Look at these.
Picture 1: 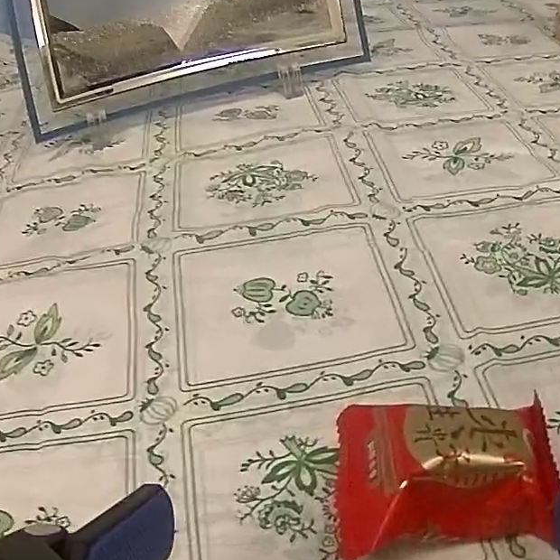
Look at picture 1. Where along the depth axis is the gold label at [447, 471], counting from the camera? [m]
around 0.172 m

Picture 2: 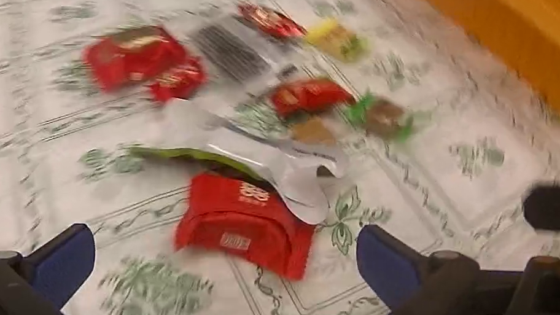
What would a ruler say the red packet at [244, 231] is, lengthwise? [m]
around 0.063 m

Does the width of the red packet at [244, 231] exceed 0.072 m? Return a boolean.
false

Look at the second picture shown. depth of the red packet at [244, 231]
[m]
around 0.210 m

